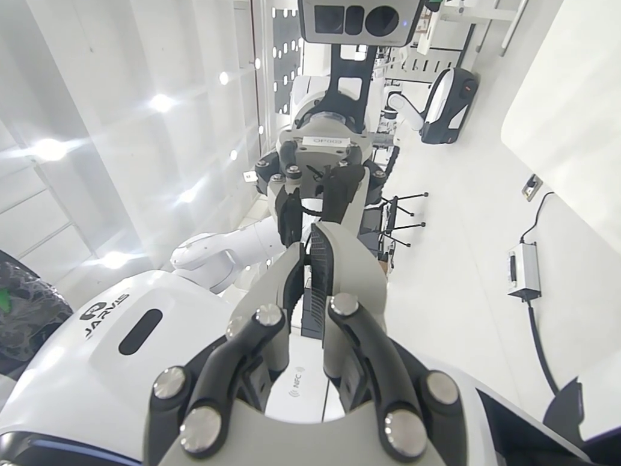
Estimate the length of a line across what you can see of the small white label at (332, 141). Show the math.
Actual size: about 3.5 cm
Edges: (302, 140), (350, 143)
Apparent size = sqrt((350 - 302)^2 + (143 - 140)^2) = 48 px
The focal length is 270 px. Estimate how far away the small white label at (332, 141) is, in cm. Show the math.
Distance from the camera = focal length * actual size / apparent size = 270 * 3.5 / 48 = 19.7 cm
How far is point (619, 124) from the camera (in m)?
0.297
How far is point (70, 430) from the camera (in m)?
0.300
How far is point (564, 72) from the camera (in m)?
0.404
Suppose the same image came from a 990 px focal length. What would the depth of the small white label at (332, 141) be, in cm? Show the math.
Distance from the camera = focal length * actual size / apparent size = 990 * 3.5 / 48 = 72.2 cm
